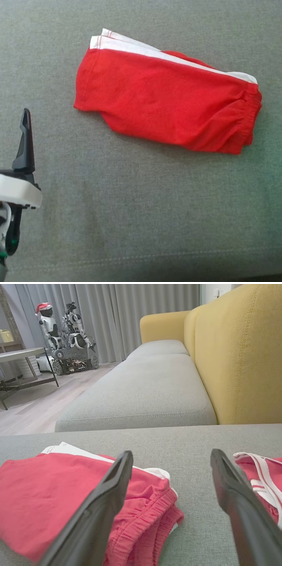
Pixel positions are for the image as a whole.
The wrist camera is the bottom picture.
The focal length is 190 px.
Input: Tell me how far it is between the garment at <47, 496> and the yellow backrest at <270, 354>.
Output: Estimated: 0.53 m.
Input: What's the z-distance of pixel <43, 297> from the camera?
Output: Approximately 3.51 m.
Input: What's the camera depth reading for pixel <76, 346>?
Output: Around 3.35 m.
